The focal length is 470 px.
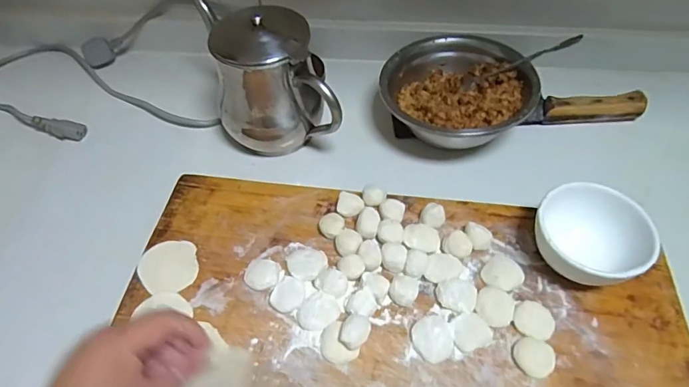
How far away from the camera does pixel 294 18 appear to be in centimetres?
48.8

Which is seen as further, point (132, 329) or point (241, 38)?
point (241, 38)

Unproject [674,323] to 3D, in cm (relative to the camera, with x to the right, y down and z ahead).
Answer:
(28.9, 11.4, 40.9)

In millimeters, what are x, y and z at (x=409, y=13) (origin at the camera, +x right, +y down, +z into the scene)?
(99, -274, 712)

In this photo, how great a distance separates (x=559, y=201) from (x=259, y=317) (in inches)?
11.36

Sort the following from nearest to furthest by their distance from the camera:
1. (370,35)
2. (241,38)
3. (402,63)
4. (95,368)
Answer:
(95,368), (241,38), (402,63), (370,35)

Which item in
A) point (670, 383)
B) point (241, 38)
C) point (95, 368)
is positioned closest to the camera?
point (95, 368)

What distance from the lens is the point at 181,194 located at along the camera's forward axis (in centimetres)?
49.7

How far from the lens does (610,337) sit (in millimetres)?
403

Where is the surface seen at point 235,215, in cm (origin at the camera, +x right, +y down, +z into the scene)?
(-11.3, 2.2, 48.4)

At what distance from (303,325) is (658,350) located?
0.303 m

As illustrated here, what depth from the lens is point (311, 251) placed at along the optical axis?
451 millimetres

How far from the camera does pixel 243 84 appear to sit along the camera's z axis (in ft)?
1.638

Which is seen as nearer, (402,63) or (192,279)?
(192,279)

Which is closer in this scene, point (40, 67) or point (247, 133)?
point (247, 133)

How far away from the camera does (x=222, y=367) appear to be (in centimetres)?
38.5

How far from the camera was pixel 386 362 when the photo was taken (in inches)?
15.38

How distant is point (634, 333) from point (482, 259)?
0.455ft

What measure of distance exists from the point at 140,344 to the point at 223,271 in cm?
15.2

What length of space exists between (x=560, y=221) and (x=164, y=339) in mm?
333

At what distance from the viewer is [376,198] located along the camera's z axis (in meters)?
0.480

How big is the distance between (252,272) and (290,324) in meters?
0.061

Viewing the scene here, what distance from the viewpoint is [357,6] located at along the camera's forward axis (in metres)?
0.698
